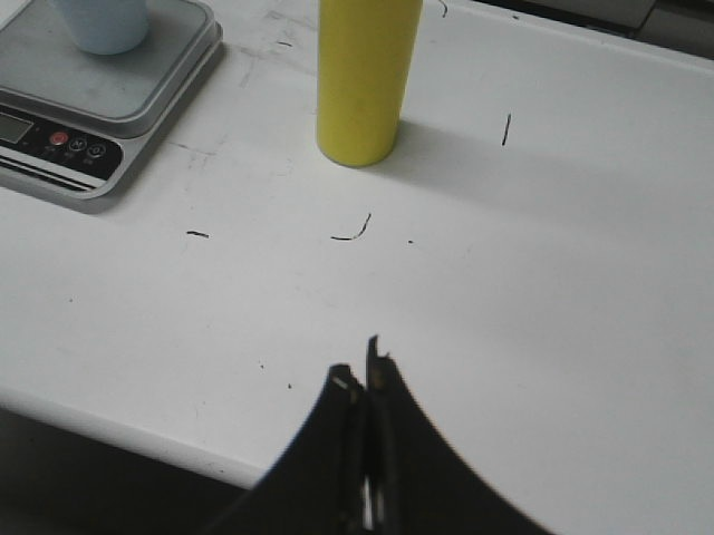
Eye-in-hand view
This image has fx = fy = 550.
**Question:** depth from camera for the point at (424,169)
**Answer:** Close to 0.427 m.

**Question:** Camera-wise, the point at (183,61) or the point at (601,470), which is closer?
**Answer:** Looks like the point at (601,470).

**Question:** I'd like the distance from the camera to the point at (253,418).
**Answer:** Around 0.316 m.

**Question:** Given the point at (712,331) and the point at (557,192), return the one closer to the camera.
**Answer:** The point at (712,331), it seems.

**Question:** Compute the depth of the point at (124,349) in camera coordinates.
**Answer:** Roughly 0.331 m from the viewpoint.

